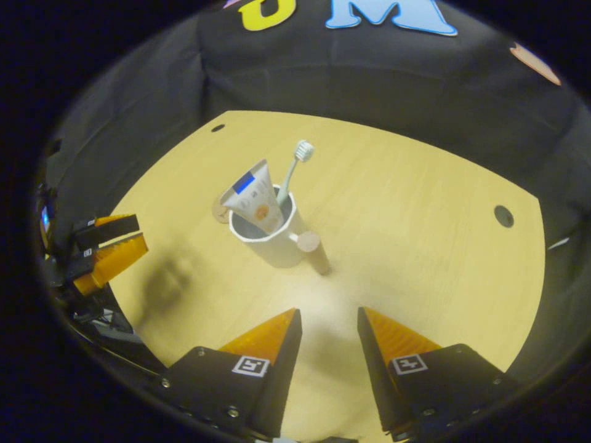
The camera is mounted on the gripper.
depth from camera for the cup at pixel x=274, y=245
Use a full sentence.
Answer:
From where the picture was taken, the cup at pixel x=274, y=245 is about 20.1cm away.
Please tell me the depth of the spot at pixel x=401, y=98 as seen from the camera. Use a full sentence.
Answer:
The range from the camera to the spot at pixel x=401, y=98 is 36.6cm.
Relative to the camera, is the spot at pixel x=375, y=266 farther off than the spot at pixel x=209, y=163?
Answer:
no
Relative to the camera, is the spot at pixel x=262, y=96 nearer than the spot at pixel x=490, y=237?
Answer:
no
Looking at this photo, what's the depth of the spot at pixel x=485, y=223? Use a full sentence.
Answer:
In this image, the depth of the spot at pixel x=485, y=223 is roughly 23.3cm.
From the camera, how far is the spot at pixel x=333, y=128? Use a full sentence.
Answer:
Along the camera's viewing axis, the spot at pixel x=333, y=128 is 46.9cm out.
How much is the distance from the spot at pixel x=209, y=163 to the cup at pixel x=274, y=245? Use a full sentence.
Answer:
The spot at pixel x=209, y=163 and the cup at pixel x=274, y=245 sit about 40.6cm from each other.
